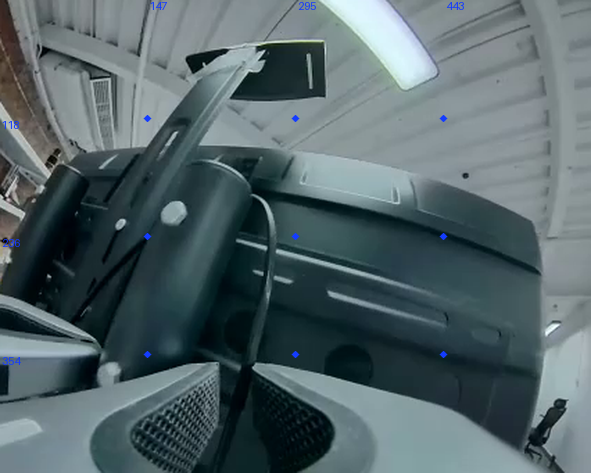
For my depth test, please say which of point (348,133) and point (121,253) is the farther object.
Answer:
point (348,133)
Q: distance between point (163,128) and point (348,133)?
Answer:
approximately 1594mm
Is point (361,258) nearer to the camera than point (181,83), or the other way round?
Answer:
point (361,258)
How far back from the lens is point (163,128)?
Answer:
approximately 202mm
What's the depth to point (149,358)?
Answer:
approximately 87mm
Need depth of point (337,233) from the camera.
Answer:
approximately 240mm
